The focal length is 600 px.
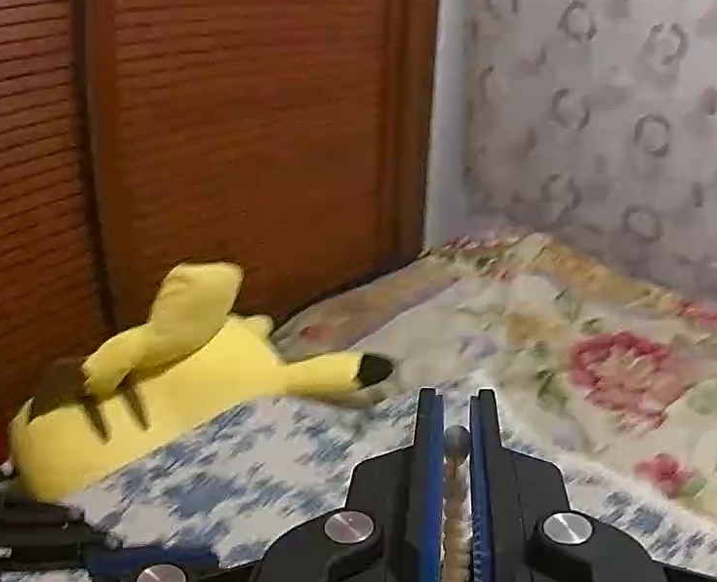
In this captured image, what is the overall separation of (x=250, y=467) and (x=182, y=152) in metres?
0.638

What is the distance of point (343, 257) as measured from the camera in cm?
140.3

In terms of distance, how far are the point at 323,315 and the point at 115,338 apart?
1.753 feet

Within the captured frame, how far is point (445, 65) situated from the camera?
224.1 centimetres

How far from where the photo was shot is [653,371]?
1.083 m

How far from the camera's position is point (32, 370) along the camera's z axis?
0.904 meters

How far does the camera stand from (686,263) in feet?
6.282

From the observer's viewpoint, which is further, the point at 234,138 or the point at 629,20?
the point at 629,20

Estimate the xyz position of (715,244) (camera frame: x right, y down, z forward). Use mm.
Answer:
(1230, -155, 1815)

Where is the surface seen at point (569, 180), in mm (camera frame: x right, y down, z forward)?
(780, -412, 2117)

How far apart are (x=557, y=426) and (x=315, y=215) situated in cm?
66.8

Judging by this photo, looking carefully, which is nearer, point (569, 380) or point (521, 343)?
point (569, 380)

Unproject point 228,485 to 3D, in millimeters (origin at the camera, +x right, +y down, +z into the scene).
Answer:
(-115, 166, 490)

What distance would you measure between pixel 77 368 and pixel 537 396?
2.487ft

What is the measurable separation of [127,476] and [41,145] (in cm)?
56.9

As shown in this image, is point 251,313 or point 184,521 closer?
point 184,521

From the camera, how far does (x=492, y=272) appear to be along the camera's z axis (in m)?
1.380

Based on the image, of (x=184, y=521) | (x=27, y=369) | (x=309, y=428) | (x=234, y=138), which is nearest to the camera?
(x=184, y=521)

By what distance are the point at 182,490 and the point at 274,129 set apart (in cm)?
79.6

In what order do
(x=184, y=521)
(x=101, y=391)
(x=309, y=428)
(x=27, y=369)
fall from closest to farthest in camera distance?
(x=184, y=521)
(x=309, y=428)
(x=101, y=391)
(x=27, y=369)

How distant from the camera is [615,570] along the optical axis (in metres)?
0.067

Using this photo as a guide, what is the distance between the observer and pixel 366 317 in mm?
1184

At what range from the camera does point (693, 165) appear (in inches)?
69.94
